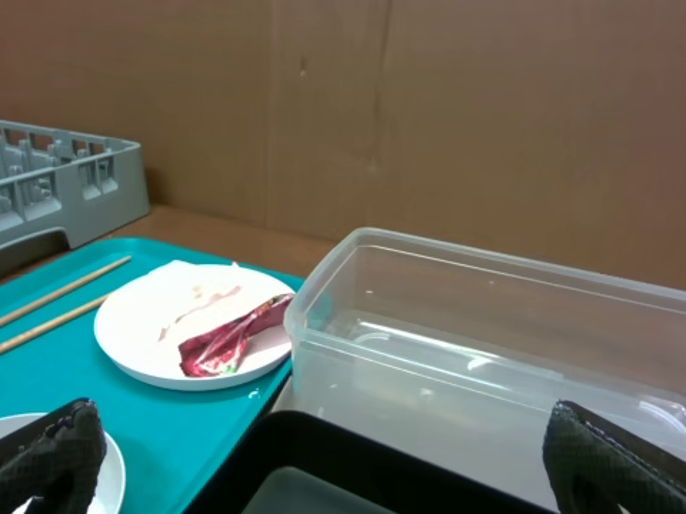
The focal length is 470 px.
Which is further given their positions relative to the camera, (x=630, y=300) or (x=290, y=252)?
(x=290, y=252)

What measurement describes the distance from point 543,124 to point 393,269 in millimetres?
255

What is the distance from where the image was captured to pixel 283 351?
0.376 meters

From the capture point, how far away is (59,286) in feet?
1.536

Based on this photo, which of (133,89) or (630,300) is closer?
(630,300)

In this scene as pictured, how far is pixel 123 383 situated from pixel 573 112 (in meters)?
0.512

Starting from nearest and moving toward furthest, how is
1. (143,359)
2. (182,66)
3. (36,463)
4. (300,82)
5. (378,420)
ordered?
(36,463) < (378,420) < (143,359) < (300,82) < (182,66)

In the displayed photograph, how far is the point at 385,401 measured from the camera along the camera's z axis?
0.886 feet

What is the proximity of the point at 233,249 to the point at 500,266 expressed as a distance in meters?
0.345

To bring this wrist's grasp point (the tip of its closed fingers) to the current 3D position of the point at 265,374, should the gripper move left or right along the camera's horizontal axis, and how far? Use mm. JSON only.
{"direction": "left", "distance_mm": 59}

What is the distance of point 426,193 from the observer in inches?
23.22

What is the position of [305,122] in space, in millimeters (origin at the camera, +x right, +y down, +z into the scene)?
(-50, -175, 600)

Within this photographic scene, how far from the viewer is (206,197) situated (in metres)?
0.695

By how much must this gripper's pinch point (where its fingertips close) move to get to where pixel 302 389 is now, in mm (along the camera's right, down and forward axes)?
(-21, 49, 196)

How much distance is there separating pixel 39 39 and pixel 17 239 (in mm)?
390

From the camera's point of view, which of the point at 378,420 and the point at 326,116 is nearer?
the point at 378,420

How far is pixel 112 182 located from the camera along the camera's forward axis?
60.5 cm

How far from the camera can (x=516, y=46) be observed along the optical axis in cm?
49.7

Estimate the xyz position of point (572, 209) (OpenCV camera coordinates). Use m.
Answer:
(0.264, -0.055, 0.546)

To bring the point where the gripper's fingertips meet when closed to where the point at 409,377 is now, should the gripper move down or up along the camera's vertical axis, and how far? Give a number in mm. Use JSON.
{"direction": "down", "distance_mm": 32}

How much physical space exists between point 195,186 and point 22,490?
0.664m

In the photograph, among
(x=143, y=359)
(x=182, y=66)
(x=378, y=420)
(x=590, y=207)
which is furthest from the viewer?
(x=182, y=66)

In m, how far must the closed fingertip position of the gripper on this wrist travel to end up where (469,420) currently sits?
0.185

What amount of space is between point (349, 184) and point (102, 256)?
0.318 m

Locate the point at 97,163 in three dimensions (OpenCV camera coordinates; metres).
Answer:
(-0.311, -0.119, 0.572)

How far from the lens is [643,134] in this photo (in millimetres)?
494

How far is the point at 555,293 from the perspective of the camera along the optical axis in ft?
1.286
